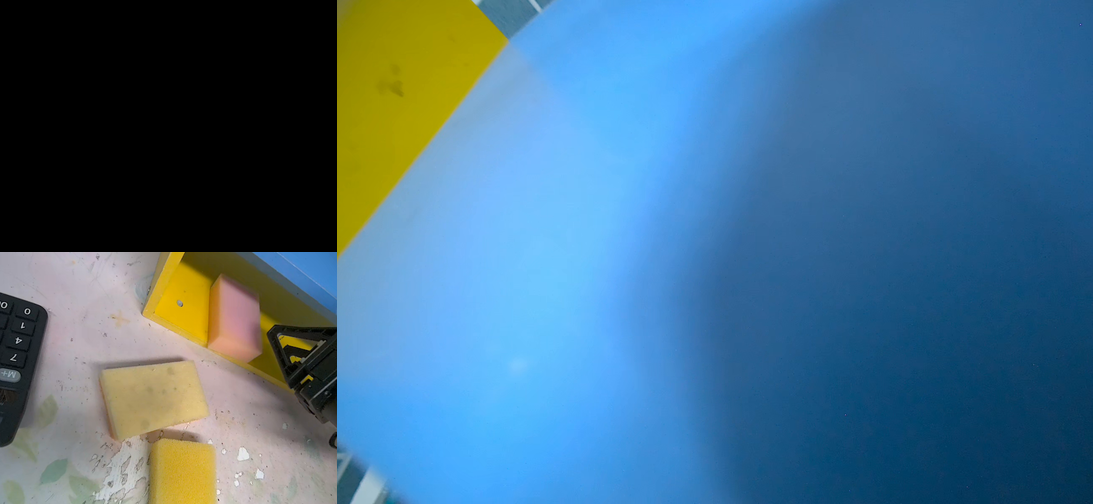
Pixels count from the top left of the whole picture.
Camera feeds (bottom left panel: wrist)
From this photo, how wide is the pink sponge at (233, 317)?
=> Around 77 millimeters across.
